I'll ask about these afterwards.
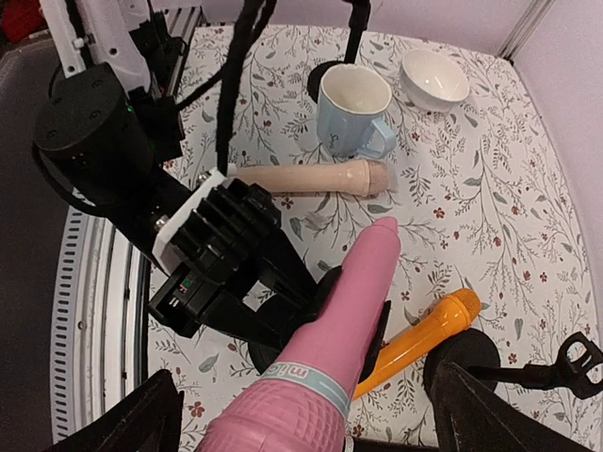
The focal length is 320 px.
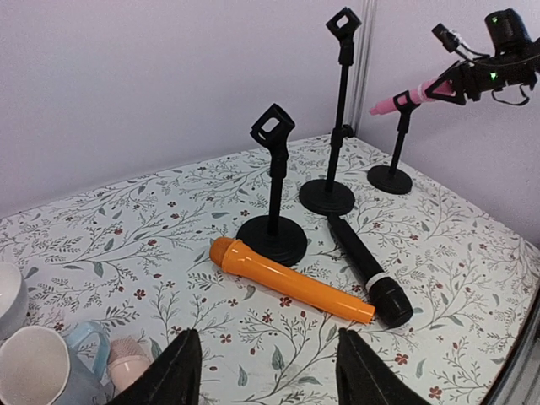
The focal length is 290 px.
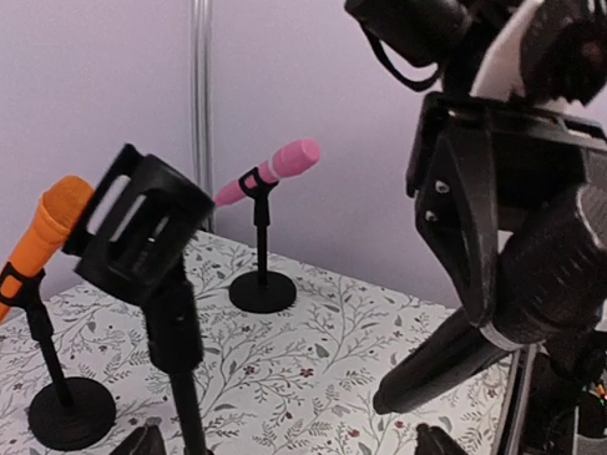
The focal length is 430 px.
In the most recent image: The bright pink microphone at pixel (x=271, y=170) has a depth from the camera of 0.583 metres.
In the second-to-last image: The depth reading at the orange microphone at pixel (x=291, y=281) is 0.352 metres.
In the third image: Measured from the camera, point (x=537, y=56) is 0.137 metres away.
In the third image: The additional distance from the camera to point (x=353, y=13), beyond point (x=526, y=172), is 0.046 metres.
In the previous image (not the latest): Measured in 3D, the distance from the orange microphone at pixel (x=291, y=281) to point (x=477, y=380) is 0.286 metres.
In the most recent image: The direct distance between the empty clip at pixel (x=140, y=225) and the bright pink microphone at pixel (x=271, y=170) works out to 0.458 metres.
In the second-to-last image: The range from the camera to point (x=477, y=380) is 0.243 metres.
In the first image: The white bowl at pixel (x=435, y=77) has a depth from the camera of 0.467 metres.
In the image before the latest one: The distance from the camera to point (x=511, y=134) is 0.487 metres.
